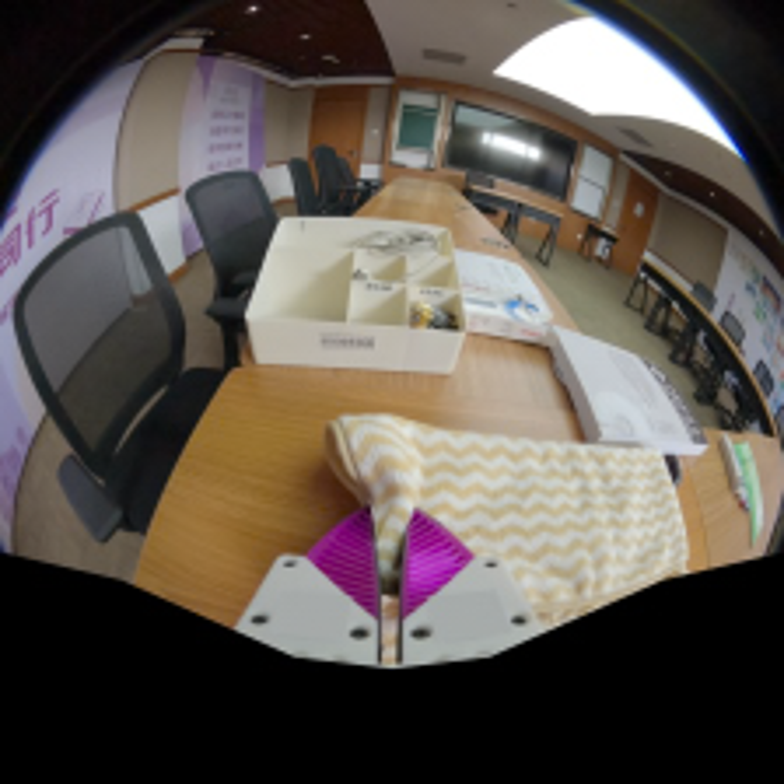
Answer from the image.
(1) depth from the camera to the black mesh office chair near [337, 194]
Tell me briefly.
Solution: Approximately 189 cm.
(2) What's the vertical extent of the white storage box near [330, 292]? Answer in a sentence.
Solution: Its top is 11 cm up.
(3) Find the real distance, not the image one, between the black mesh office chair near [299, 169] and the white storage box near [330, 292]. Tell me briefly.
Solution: Just about 142 cm.
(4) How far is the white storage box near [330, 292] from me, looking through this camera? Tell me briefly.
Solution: Looks like 35 cm.
